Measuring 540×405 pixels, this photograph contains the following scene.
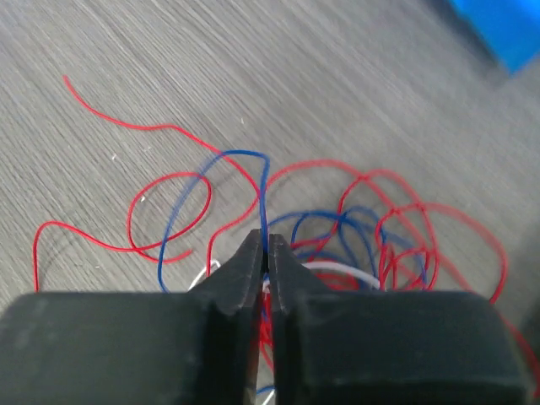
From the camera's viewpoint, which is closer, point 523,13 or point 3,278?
point 523,13

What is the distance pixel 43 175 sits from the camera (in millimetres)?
213

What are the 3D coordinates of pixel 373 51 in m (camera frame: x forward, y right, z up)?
(0.204, 0.063, 0.094)

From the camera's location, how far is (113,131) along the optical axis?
8.38 inches

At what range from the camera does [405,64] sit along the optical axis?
0.201 meters

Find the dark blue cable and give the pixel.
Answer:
(262,191)

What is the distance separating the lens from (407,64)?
201mm

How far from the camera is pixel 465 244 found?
0.602ft

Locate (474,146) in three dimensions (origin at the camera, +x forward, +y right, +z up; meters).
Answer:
(0.190, 0.118, 0.032)

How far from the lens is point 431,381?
2.9 cm

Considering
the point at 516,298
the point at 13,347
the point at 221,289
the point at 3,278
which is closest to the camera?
the point at 13,347

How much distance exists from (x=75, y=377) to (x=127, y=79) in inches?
8.84

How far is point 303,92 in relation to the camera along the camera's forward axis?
205 millimetres

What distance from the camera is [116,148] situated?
0.211 meters

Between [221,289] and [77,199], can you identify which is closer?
[221,289]

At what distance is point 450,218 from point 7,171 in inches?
11.01

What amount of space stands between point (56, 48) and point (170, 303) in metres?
0.261

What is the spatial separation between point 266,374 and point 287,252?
10.4cm
